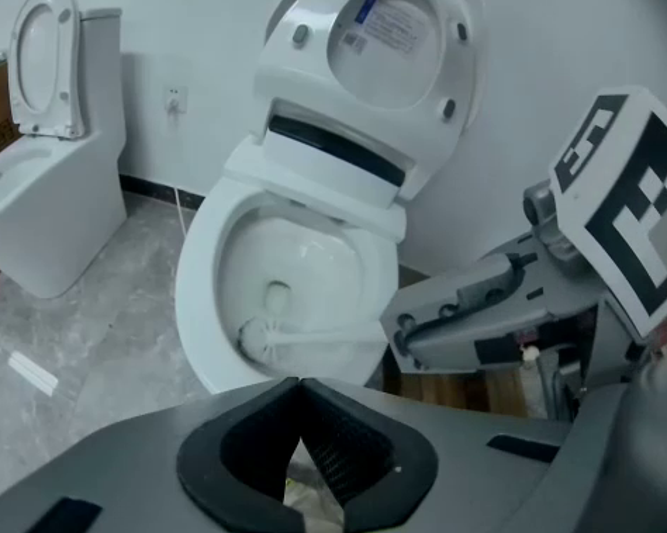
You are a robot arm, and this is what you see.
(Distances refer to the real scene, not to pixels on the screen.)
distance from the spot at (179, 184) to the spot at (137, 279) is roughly 15.8 inches
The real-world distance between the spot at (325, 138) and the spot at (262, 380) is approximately 16.8 inches.
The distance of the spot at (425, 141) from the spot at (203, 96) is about 23.8 inches.
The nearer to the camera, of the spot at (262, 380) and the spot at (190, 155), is the spot at (262, 380).
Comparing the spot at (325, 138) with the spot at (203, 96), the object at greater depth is the spot at (203, 96).
